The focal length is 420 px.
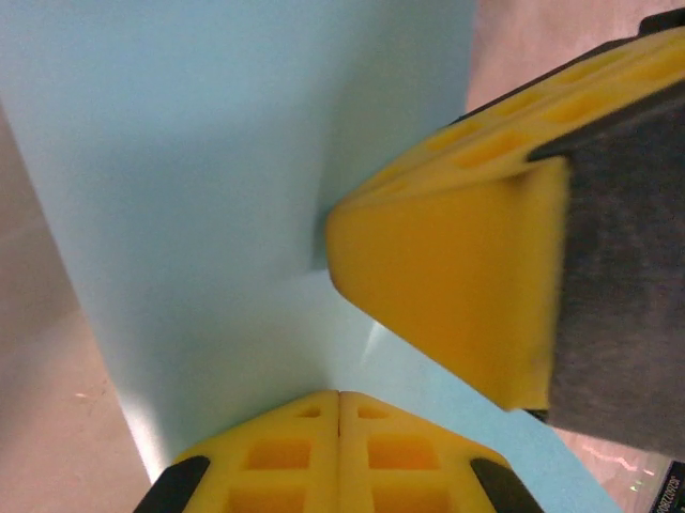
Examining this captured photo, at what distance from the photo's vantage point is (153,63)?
65 millimetres

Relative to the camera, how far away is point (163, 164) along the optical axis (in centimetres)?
6.8

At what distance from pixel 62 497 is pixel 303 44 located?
8.8 centimetres

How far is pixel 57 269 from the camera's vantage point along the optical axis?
60 millimetres

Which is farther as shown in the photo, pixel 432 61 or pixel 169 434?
pixel 432 61

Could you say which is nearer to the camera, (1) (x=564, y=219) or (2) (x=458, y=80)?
(1) (x=564, y=219)

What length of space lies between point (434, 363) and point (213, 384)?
0.216 ft

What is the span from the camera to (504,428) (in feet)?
0.486

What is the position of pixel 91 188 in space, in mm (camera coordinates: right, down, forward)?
(-36, -11, 62)

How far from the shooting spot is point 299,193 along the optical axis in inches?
3.35

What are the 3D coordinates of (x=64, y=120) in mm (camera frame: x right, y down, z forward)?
(-38, -20, 59)

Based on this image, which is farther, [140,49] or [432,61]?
[432,61]

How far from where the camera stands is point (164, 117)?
67 mm

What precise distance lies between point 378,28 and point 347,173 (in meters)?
0.034

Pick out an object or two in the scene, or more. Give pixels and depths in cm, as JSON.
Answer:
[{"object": "label", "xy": [666, 495], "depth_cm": 31.7}]

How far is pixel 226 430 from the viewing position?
7.9 cm

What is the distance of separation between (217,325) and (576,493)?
211mm

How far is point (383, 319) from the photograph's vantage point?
0.221ft
